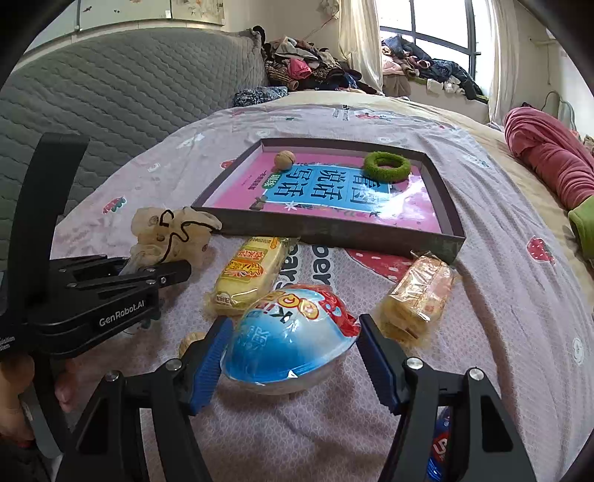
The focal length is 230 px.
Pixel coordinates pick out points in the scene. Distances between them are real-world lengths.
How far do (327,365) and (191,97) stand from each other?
1.08 meters

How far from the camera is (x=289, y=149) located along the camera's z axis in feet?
1.27

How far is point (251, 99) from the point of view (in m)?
0.98

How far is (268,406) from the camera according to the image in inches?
4.65

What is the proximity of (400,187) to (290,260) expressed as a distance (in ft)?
0.65

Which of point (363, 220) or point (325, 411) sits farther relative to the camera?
point (363, 220)

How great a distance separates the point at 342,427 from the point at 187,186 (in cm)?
38.3

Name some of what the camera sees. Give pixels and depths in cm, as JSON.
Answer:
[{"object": "blue-and-red foil egg", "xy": [289, 337], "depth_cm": 8.5}]

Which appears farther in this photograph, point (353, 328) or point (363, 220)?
point (363, 220)

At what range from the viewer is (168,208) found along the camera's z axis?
29.8 centimetres

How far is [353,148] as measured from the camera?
356 mm

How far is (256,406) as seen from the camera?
118 millimetres

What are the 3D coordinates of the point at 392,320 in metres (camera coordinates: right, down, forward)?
(0.067, 0.042, 0.143)

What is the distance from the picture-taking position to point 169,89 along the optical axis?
1.989 ft

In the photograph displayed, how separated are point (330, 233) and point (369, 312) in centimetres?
8.8

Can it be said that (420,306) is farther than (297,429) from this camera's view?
Yes

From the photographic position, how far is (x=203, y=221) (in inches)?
7.03

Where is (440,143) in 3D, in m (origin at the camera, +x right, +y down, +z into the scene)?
(0.353, -0.282, 0.417)
